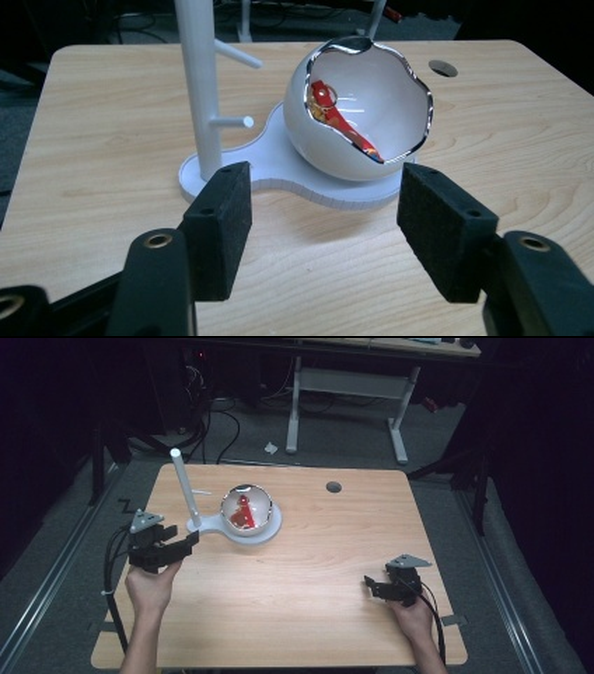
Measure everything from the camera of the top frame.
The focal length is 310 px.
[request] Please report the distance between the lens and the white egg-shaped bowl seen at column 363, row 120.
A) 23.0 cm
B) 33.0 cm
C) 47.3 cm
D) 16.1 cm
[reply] B)
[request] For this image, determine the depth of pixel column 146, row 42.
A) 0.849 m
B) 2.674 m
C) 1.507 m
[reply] C)
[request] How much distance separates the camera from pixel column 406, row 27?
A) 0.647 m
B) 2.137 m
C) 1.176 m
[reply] B)
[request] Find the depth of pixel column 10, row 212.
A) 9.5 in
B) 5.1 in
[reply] A)
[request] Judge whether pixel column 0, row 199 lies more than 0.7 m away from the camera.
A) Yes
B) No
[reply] A)
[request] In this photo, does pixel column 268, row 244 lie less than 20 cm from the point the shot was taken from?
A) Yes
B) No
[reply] B)
